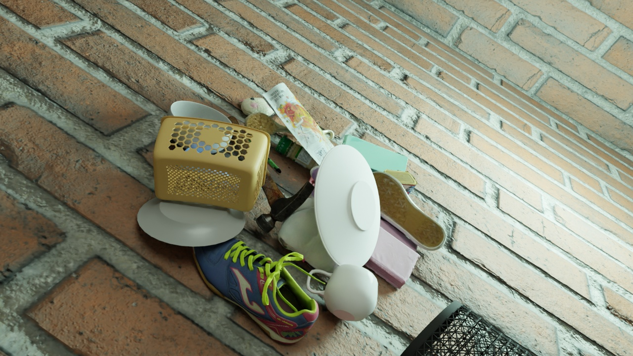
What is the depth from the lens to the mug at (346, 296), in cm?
76.2
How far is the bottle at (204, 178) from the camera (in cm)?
85.8
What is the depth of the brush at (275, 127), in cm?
110.4
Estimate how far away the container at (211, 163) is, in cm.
78.0
